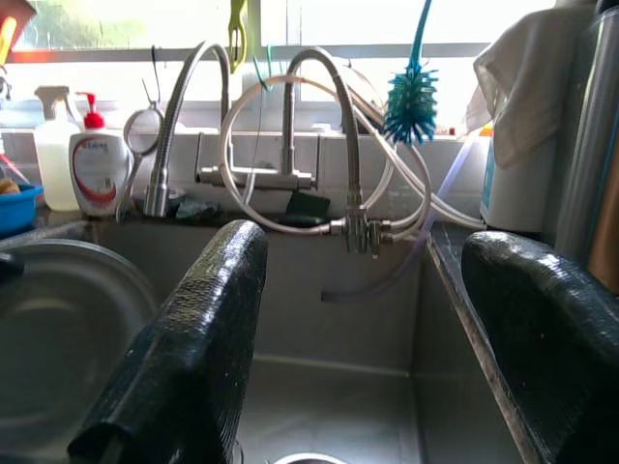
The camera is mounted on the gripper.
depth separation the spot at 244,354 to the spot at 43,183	58 cm.
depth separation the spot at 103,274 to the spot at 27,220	18 cm.
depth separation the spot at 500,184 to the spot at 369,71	15 cm.
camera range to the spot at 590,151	33 cm.
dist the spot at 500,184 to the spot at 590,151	12 cm.
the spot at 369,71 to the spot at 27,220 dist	54 cm.
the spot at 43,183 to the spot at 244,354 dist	73 cm.
